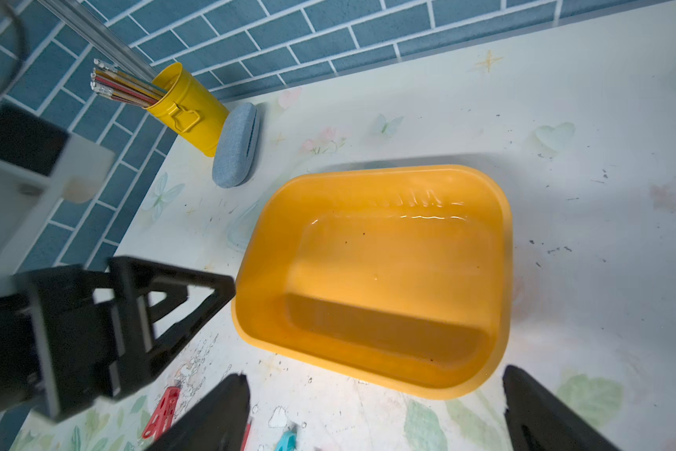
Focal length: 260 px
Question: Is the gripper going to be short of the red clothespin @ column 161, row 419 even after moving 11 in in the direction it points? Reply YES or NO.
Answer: NO.

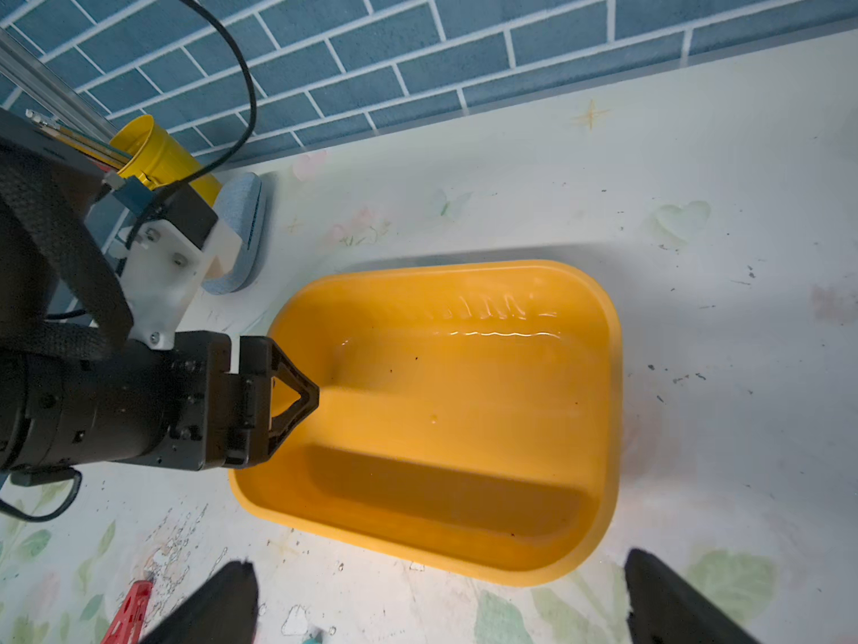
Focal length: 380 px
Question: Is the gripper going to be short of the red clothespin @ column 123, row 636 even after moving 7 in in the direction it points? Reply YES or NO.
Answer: NO.

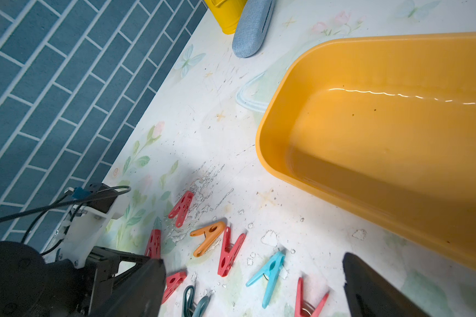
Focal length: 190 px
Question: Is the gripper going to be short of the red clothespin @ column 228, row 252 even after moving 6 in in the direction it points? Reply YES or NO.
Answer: NO.

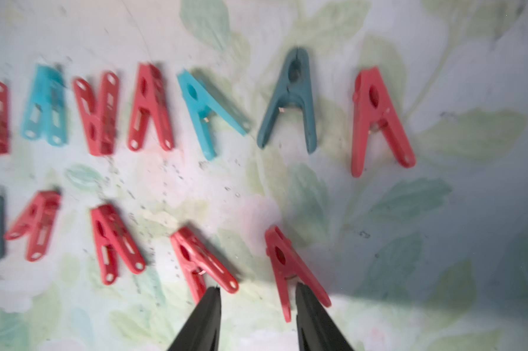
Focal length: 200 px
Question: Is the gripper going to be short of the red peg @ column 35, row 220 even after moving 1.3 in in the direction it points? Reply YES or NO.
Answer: YES.

